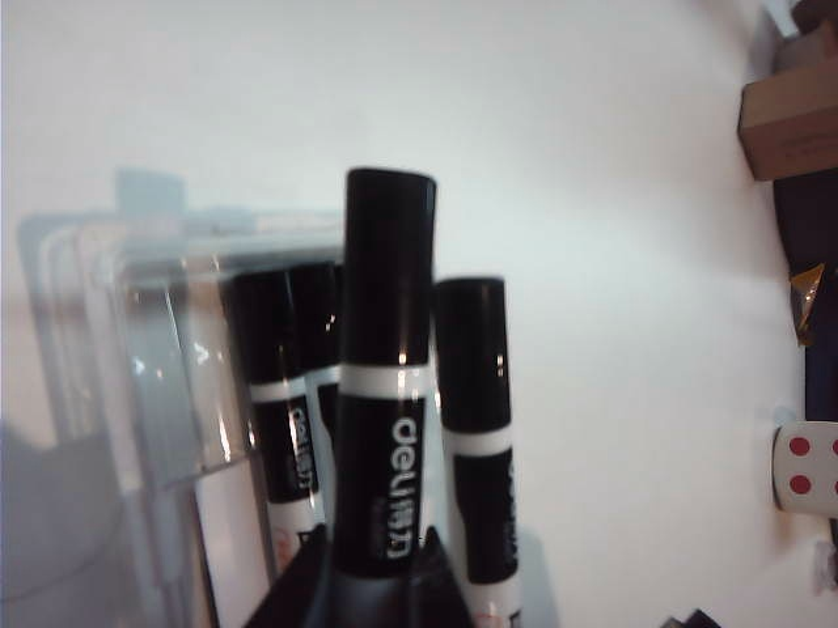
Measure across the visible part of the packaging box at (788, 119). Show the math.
Real size ≈ 9.3 cm
Edge pixels: (788, 71), (788, 175)
Apparent size = 175 − 71 = 104 px
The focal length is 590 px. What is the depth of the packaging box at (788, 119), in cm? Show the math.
Depth = focal length × real size / apparent size = 590 × 9.3 / 104 = 52.8 cm
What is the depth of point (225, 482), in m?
0.15
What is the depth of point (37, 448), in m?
0.13
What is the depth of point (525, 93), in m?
0.29
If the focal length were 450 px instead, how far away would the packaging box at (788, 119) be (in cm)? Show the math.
Depth = focal length × real size / apparent size = 450 × 9.3 / 104 = 40.2 cm
